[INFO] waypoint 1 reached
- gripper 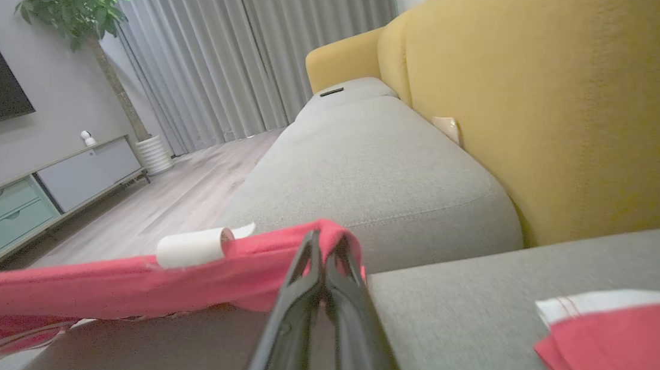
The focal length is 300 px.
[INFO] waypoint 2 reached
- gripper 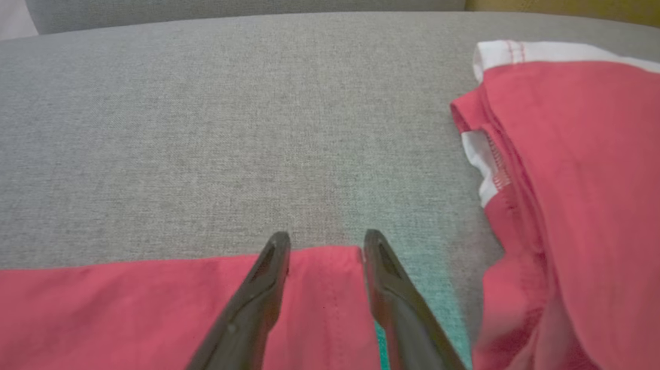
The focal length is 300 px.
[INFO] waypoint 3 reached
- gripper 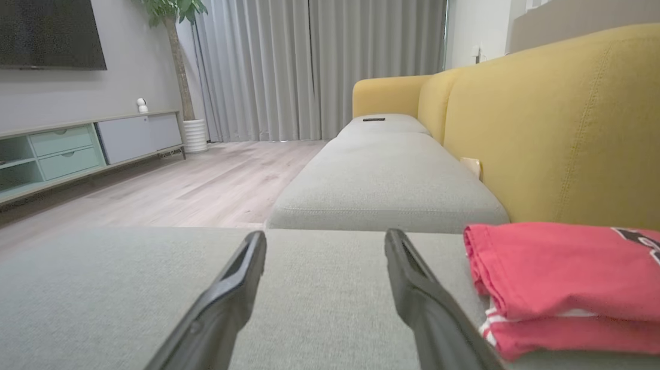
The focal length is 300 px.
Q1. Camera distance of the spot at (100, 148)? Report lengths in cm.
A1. Seen from the camera, the spot at (100, 148) lies at a depth of 213.3cm.

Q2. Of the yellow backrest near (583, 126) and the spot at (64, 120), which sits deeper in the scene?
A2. Ranking the yellow backrest near (583, 126) and the spot at (64, 120) by depth, the farther comes out as the spot at (64, 120).

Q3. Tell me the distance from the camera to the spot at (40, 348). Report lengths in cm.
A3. The depth at the spot at (40, 348) is 24.2cm.

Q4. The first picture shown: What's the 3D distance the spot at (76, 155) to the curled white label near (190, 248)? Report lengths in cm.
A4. Measured point to point, the spot at (76, 155) and the curled white label near (190, 248) are 268.8cm apart.

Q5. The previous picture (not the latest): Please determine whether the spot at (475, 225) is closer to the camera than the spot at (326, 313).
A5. no

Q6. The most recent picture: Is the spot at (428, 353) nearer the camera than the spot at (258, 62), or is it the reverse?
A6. Weighing the spot at (428, 353) against the spot at (258, 62) for camera distance, the nearer is the spot at (428, 353).

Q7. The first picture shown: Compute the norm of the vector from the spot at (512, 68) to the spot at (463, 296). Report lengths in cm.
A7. The straight-line distance between the spot at (512, 68) and the spot at (463, 296) is 36.9cm.

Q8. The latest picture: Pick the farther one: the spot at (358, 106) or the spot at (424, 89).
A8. As for the spot at (358, 106) and the spot at (424, 89), the farther away is the spot at (358, 106).

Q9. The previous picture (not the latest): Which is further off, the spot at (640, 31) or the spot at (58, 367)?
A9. Of the spot at (640, 31) and the spot at (58, 367), the one sitting further away is the spot at (640, 31).

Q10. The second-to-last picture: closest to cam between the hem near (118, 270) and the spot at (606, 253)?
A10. Comparing the hem near (118, 270) and the spot at (606, 253), the smaller distance from the camera belongs to the spot at (606, 253).

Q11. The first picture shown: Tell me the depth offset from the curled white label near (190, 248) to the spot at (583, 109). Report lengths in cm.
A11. The distance from the camera to the spot at (583, 109) exceeds that to the curled white label near (190, 248) by 14.8cm.

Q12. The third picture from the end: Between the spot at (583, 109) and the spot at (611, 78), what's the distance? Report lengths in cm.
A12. The 3D distance between the spot at (583, 109) and the spot at (611, 78) comes to 3.7cm.

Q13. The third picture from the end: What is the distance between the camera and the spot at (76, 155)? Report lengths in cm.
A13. The spot at (76, 155) lies at roughly 215.0cm from the camera.

